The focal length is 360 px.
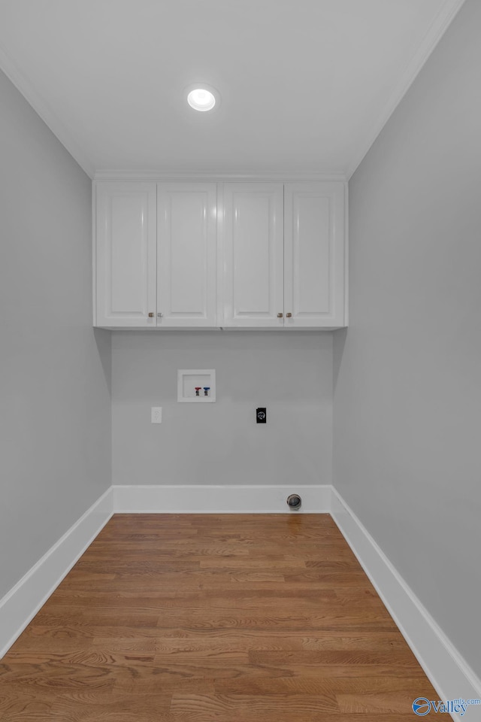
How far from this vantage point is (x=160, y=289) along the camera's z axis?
7.33 ft

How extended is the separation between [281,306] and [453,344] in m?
1.20

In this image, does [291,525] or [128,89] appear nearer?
[128,89]

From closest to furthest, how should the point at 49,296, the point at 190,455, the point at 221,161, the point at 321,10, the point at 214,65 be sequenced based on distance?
the point at 321,10 < the point at 214,65 < the point at 49,296 < the point at 221,161 < the point at 190,455

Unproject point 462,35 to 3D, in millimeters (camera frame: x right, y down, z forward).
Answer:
(701, -1027, 1136)

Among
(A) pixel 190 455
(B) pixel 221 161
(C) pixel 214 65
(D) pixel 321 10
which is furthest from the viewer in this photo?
(A) pixel 190 455

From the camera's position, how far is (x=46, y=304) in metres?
1.69

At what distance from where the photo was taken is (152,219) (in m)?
2.22

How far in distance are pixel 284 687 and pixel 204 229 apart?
2.20 m

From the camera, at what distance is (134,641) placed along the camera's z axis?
1.41 metres

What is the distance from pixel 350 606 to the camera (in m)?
1.59

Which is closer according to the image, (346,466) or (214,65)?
(214,65)

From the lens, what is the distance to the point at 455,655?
1128 millimetres

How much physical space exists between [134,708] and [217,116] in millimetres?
2337

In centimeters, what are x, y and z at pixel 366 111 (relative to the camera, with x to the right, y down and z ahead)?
(59, -117, 169)

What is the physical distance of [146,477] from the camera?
2.55 m

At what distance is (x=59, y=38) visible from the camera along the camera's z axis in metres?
1.31

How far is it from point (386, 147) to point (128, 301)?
161 cm

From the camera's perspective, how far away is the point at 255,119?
1.73m

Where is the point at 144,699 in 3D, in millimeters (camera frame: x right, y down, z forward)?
(-314, 1107, 1179)

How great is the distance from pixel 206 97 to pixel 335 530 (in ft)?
8.04

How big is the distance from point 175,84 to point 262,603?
7.49 ft

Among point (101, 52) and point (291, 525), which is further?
point (291, 525)
